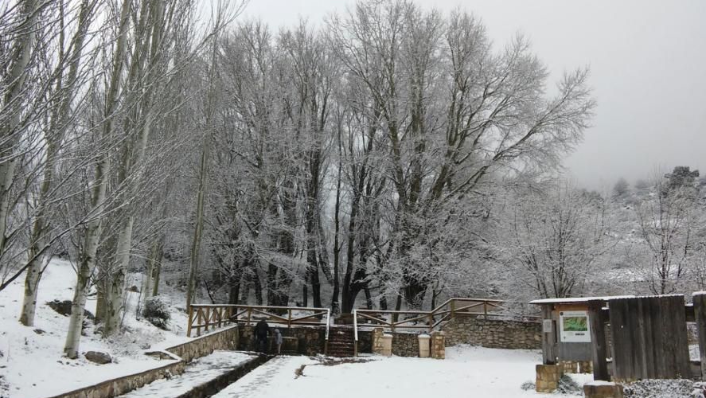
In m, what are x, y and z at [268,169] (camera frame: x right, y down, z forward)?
(-3.88, -1.37, 22.06)

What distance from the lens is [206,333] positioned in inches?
580

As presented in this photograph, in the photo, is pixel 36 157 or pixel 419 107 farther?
pixel 419 107

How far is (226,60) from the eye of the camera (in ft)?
76.3

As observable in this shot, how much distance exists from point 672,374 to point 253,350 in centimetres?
1358

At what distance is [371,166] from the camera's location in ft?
74.1

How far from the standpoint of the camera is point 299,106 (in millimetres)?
24344

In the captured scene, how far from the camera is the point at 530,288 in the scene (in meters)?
17.2

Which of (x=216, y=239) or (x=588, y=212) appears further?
(x=216, y=239)

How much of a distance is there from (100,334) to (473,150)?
15.9 meters

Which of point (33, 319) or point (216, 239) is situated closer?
point (33, 319)

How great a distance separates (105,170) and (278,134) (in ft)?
46.1

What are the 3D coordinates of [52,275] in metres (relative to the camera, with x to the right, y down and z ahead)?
(-9.25, 2.34, 14.88)

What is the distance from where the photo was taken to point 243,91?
23205 mm

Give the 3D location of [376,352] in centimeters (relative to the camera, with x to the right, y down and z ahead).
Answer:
(81, 517, 1614)

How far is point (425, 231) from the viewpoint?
20.4m

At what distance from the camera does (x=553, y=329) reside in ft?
25.9

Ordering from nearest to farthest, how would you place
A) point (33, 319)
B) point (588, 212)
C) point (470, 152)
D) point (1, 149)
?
point (1, 149)
point (33, 319)
point (588, 212)
point (470, 152)

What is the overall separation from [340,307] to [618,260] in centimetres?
1345

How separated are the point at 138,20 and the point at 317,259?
15.9m

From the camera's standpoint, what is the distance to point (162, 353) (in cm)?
993

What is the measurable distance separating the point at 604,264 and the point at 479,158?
7.06m

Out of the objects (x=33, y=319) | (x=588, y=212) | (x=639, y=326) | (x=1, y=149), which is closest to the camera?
(x=1, y=149)
